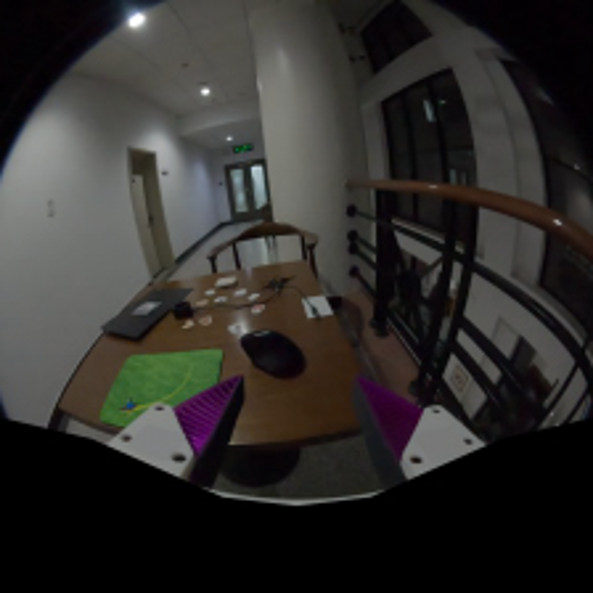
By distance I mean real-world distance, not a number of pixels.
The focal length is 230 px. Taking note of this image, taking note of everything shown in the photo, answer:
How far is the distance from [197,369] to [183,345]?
105 mm

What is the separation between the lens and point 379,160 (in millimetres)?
4933

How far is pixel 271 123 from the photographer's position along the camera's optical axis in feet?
4.65

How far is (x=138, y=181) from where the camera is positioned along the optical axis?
8.737ft

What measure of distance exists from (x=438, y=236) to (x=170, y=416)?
4.99 meters

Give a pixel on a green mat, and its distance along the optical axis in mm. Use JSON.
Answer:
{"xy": [160, 387], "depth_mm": 352}

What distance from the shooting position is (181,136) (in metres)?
3.47

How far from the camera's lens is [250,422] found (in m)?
0.30

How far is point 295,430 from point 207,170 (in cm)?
695.9

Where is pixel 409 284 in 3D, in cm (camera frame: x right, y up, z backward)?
(50.6, 5.0, -96.2)

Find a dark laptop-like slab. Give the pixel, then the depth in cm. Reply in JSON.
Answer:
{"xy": [133, 319], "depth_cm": 58.0}

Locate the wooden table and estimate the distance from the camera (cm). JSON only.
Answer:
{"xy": [297, 398], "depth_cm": 33.2}

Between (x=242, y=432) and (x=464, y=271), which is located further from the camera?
(x=464, y=271)

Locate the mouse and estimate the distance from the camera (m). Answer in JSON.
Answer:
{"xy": [273, 350], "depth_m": 0.379}

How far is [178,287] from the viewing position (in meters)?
0.81

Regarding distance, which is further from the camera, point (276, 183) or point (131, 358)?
point (276, 183)

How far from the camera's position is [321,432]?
271 mm

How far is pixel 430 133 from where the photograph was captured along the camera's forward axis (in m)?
3.30

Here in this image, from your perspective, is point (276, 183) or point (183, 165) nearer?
point (276, 183)

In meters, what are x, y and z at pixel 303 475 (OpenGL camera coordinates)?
(0.027, -0.787, -0.785)

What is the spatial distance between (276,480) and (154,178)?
4.08 m

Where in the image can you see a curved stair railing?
(464, 252)
